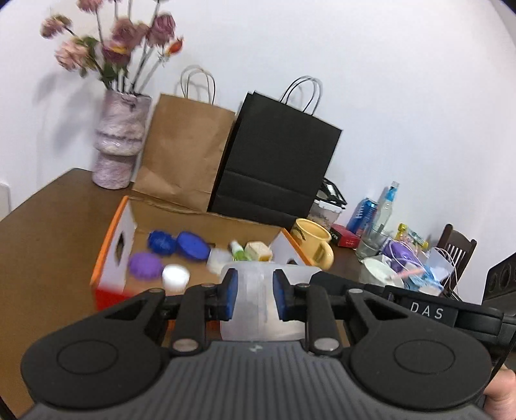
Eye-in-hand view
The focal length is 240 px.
### the depth at the black bag seen at (280, 149)?
The black bag seen at (280, 149) sits about 22.2 inches away.

### the depth at the brown bag seen at (187, 137)?
The brown bag seen at (187, 137) sits about 21.8 inches away.

### the depth at the round blue lid seen at (192, 245)?
The round blue lid seen at (192, 245) sits about 16.1 inches away.

